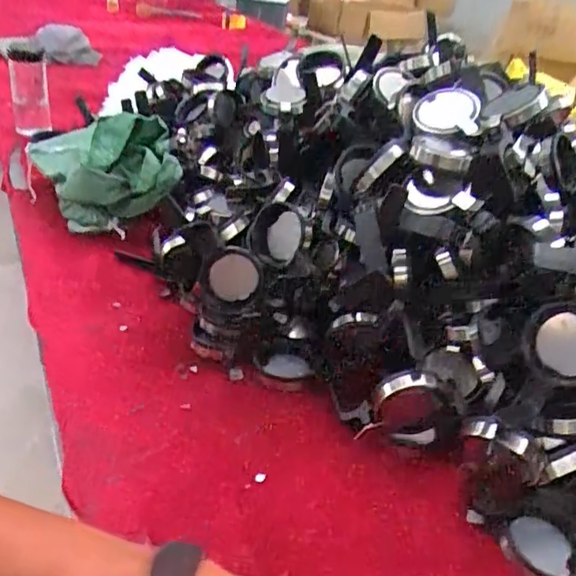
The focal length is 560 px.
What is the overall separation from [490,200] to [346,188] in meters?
0.147

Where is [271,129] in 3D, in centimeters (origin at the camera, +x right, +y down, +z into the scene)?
(-2.5, -24.7, 87.4)

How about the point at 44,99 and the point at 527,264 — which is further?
the point at 44,99

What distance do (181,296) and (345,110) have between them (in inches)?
11.61

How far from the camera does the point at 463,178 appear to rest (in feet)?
1.817

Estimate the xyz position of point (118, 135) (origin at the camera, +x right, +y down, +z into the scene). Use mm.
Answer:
(-241, -217, 797)

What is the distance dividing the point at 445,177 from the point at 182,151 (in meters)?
0.505

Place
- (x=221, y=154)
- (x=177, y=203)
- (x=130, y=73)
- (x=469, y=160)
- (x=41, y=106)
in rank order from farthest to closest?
(x=130, y=73) → (x=41, y=106) → (x=221, y=154) → (x=177, y=203) → (x=469, y=160)

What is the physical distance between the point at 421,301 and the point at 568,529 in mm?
243

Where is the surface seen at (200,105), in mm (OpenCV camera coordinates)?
(-158, -328, 1007)

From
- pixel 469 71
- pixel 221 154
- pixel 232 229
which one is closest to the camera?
pixel 469 71

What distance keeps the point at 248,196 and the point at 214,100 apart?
264 mm

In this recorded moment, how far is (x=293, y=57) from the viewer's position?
0.738 meters

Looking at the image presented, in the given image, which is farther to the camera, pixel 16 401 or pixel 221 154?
pixel 16 401

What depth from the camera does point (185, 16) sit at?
2.010 metres

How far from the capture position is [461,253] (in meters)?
0.552

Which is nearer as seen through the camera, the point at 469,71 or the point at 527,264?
the point at 527,264

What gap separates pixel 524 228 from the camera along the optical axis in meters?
0.501

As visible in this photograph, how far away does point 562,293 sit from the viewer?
49.4cm

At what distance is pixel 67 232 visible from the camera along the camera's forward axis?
80.2 cm

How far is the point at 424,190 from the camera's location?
0.584 metres

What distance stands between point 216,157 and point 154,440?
467 mm

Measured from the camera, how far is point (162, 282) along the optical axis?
70.8cm
